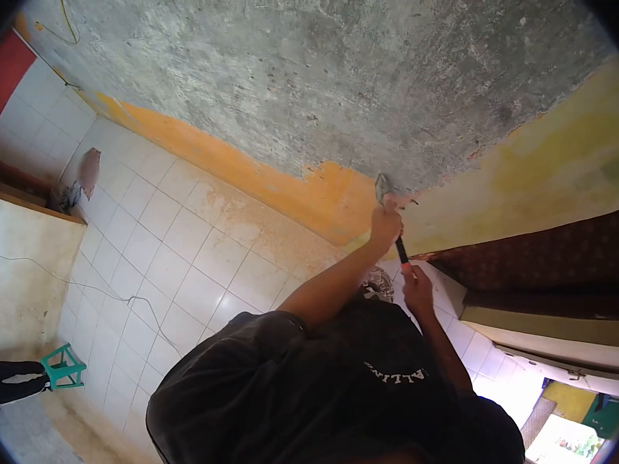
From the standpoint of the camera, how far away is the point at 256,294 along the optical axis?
1.39m

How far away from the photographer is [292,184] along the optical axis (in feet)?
2.90

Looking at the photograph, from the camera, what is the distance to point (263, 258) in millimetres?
1427

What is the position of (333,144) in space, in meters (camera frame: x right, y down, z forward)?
(0.055, -0.194, 0.502)

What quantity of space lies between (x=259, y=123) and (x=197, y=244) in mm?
1126

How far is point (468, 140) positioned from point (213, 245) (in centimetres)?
147.5

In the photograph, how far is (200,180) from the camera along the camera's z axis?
5.082 ft

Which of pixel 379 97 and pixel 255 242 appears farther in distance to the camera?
pixel 255 242

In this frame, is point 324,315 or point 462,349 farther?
point 462,349

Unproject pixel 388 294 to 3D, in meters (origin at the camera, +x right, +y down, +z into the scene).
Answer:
(0.506, 0.396, 1.423)

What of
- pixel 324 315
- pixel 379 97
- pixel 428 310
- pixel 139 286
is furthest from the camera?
pixel 139 286

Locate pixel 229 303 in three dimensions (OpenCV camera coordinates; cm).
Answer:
(-50.4, 45.0, 139.2)

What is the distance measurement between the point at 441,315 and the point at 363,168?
147.8 centimetres

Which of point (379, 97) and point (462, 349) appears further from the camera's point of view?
point (462, 349)

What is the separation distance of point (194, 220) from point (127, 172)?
33.12 inches

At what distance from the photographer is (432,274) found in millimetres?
1481

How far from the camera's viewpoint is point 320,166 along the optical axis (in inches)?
25.22

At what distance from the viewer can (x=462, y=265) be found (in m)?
1.37

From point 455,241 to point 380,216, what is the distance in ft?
0.91

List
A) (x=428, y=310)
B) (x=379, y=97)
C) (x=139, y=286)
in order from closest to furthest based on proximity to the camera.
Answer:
(x=379, y=97) < (x=428, y=310) < (x=139, y=286)

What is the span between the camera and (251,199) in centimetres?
151.2

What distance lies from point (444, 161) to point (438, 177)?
0.05 metres

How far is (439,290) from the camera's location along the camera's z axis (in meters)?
1.48
